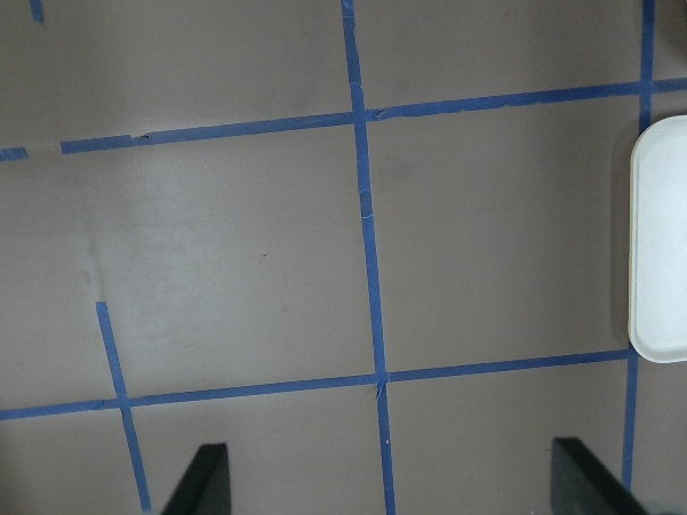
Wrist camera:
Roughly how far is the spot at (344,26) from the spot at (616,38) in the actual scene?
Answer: 0.220m
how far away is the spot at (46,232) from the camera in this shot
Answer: 0.465m
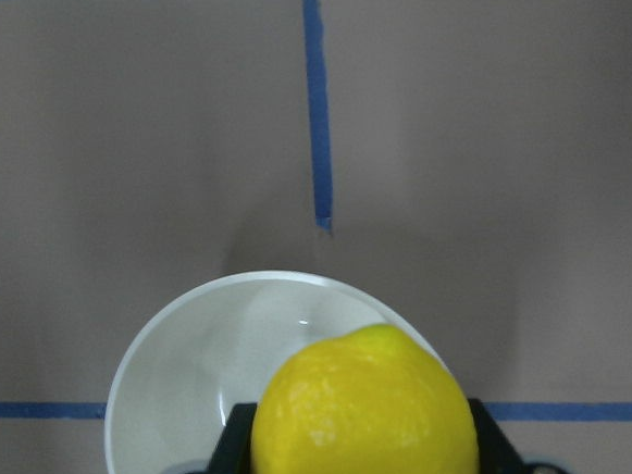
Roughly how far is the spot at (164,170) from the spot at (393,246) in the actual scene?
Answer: 0.128m
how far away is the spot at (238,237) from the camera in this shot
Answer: 0.269m
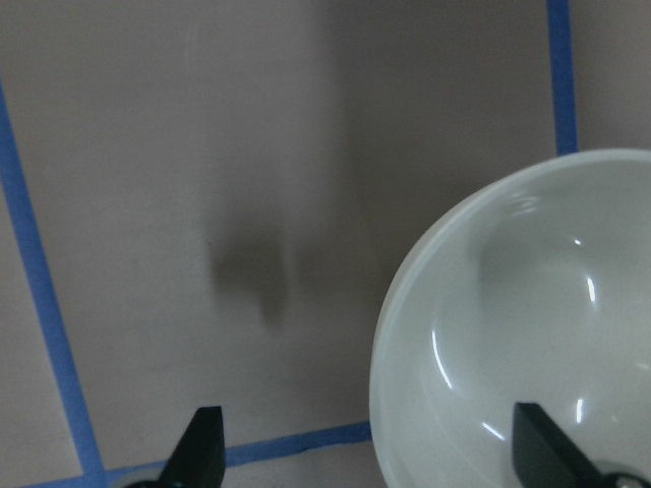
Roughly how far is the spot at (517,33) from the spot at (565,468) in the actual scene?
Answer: 0.170m
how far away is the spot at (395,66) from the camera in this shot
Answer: 0.198m
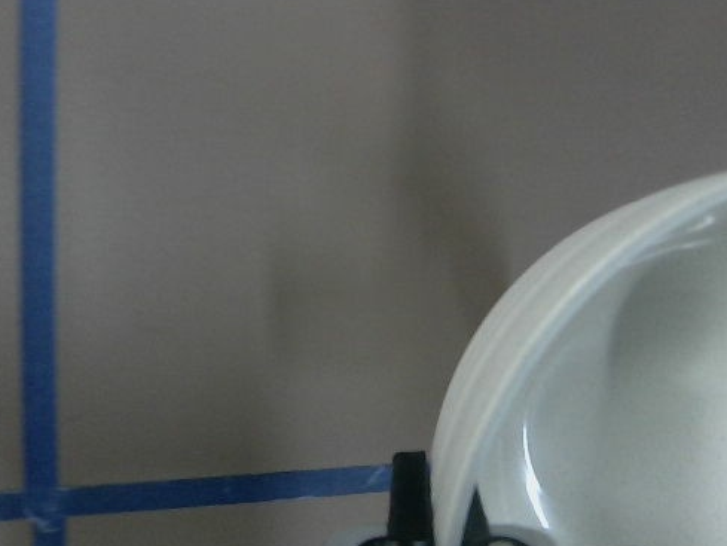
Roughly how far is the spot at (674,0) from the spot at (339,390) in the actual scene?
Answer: 0.171m
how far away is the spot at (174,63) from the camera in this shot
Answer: 0.202m
